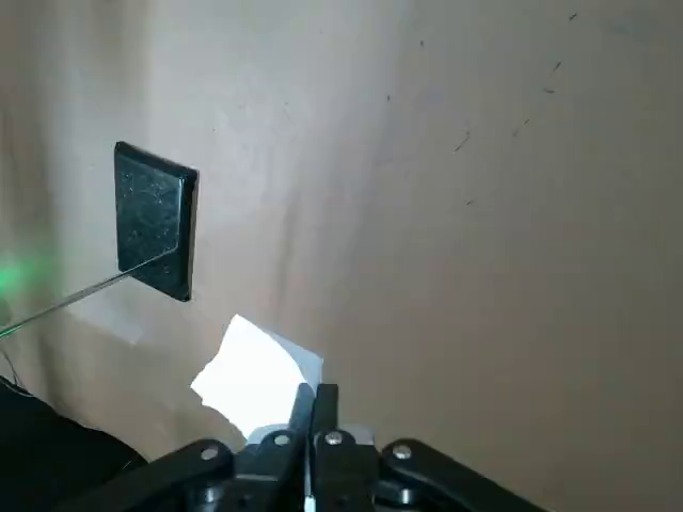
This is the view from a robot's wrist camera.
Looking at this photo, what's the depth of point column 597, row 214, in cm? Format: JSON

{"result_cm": 37.3}

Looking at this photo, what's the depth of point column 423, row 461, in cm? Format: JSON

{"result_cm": 9.7}

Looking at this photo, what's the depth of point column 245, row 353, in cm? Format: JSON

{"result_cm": 17.2}

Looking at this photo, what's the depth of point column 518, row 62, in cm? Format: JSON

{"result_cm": 35.4}

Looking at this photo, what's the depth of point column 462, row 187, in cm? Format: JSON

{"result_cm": 41.1}

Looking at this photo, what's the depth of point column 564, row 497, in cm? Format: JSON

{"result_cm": 49.9}

